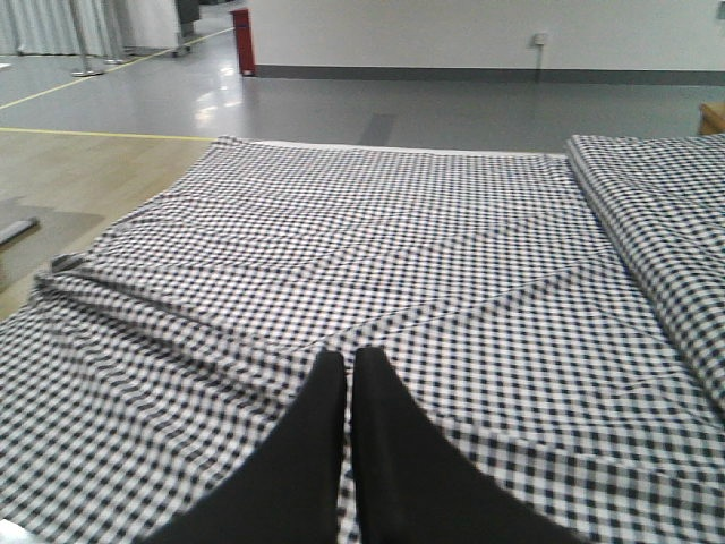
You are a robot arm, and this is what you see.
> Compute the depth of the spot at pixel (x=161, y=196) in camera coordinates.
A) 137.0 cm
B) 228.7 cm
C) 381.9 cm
A)
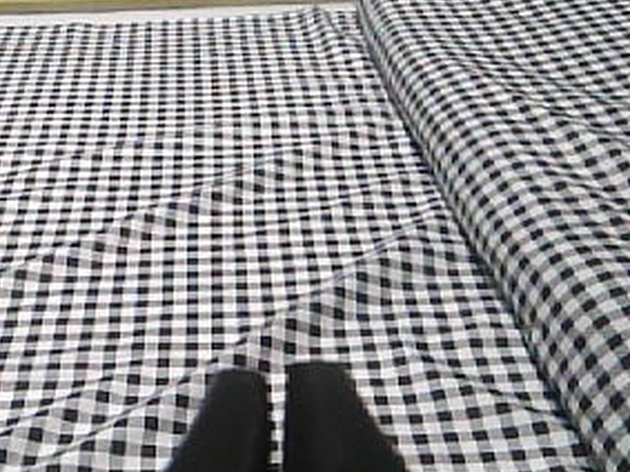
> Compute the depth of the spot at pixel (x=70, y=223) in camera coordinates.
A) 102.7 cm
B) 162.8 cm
A)
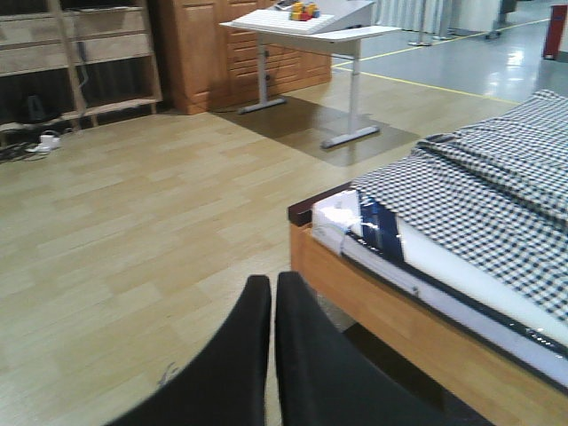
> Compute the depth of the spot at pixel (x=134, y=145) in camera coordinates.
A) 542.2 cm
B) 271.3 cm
B)
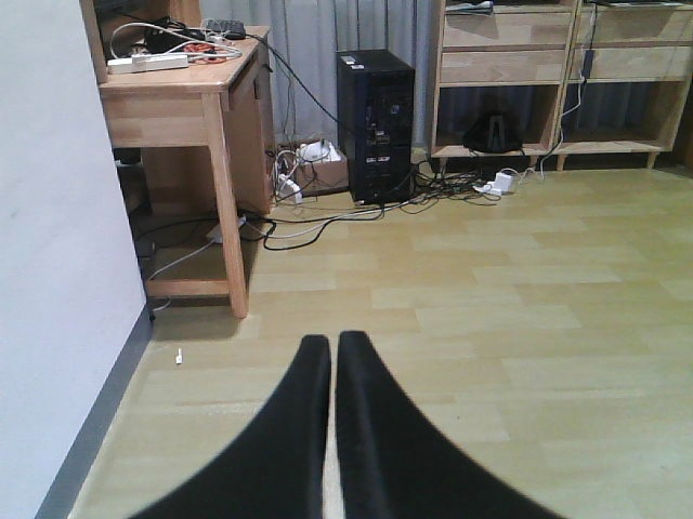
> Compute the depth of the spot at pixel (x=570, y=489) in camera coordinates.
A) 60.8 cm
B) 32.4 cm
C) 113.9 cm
C)
